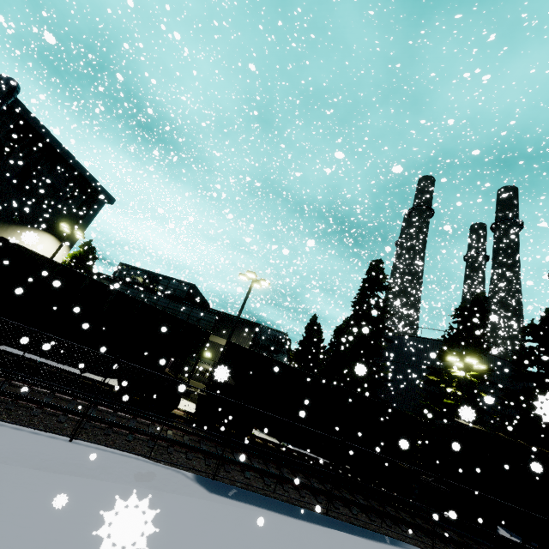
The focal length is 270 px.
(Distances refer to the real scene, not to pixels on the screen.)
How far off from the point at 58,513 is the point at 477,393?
2512 cm

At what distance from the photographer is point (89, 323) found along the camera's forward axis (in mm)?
11789

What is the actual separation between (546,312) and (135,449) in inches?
1228

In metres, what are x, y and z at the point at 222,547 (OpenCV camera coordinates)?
(-0.91, 4.78, 4.80)

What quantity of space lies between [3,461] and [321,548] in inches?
266

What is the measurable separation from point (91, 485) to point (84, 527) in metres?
1.30

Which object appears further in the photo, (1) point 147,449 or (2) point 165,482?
(1) point 147,449

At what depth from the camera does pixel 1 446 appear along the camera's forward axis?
18.2 ft

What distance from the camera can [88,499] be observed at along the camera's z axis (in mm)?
4652

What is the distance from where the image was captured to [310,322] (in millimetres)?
25703

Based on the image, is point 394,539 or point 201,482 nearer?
point 201,482

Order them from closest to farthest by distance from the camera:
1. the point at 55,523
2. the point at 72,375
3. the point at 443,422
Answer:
the point at 55,523 → the point at 72,375 → the point at 443,422

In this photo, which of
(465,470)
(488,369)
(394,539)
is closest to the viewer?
(394,539)

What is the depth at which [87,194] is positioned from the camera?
95.2 feet

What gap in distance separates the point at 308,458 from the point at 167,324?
39.6 feet

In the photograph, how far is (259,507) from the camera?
27.5 feet

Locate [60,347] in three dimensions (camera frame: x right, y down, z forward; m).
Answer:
(-8.71, 2.98, 11.17)

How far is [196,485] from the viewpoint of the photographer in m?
7.82

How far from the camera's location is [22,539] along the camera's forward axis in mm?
3379

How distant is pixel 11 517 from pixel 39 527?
0.38 metres

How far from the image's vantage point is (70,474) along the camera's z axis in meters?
5.79

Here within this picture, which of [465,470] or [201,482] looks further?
[465,470]

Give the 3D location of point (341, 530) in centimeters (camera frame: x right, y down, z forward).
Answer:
(220, 836, 896)
